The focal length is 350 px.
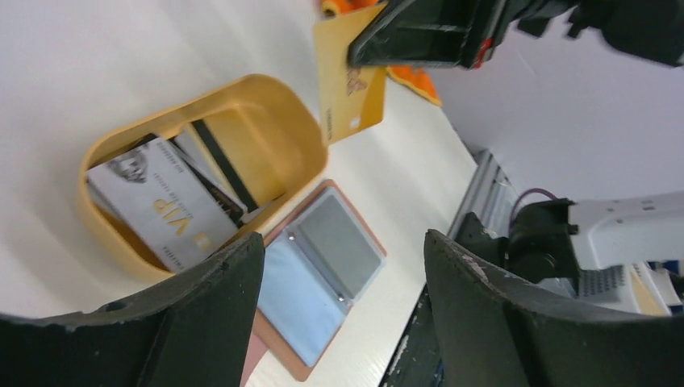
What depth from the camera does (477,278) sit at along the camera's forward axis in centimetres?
9.1

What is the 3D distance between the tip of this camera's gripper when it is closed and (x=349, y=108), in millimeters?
117

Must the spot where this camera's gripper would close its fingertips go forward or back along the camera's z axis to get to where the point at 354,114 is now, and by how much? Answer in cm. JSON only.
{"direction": "forward", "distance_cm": 9.4}

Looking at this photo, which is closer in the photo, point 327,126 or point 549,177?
point 327,126

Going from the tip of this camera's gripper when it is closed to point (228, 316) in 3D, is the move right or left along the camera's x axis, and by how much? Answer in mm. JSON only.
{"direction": "left", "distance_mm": 33}

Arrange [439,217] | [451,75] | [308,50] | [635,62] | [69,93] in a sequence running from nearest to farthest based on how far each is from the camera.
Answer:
[69,93] < [308,50] < [439,217] < [635,62] < [451,75]

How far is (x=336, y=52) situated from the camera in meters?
0.203

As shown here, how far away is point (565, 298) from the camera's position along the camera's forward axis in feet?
0.256

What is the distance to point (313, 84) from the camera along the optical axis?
1.311 ft

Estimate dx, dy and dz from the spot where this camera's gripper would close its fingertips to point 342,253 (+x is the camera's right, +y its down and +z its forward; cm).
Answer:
(-0.3, 3.6, 17.3)

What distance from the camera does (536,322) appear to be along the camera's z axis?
60 mm

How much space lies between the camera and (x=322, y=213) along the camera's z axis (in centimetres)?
32.2

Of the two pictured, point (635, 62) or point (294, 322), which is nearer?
point (294, 322)

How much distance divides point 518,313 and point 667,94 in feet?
2.171

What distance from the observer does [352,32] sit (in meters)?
0.201

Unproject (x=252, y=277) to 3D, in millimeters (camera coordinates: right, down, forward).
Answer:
(-35, 31, 129)

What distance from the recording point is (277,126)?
327mm

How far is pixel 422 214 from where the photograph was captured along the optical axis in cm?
45.8

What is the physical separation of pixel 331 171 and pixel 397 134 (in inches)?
5.99

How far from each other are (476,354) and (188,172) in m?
0.220

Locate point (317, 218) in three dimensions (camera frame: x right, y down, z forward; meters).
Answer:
(-0.027, 0.021, 0.317)

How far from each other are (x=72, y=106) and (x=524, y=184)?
718 millimetres

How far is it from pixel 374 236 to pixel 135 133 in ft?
0.787

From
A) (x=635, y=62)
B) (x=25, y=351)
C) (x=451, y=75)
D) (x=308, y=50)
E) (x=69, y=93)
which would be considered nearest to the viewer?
(x=25, y=351)

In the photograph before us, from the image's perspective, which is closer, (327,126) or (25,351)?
(25,351)

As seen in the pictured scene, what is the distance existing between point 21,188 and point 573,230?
45.0 centimetres

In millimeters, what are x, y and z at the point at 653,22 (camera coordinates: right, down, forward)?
(200, -113, 226)
